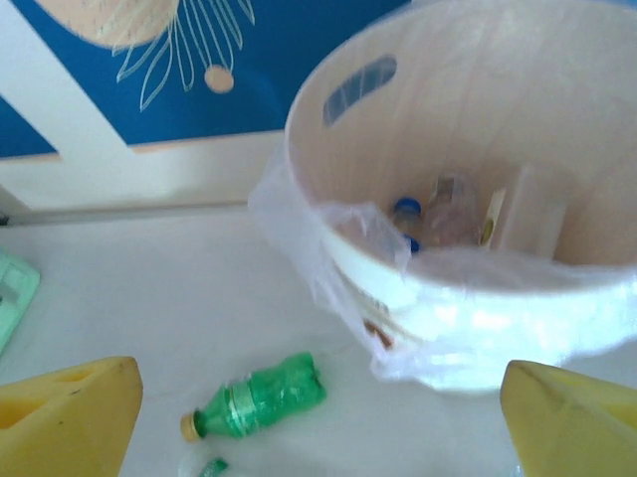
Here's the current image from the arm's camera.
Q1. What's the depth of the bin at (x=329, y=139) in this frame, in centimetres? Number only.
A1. 32.9

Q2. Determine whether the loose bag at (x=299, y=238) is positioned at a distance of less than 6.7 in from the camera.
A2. No.

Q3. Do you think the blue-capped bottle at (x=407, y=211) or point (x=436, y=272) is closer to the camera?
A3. point (x=436, y=272)

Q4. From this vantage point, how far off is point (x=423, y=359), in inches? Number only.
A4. 9.3

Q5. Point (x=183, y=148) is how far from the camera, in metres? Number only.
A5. 0.573

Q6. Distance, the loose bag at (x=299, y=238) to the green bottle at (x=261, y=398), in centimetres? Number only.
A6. 23.5

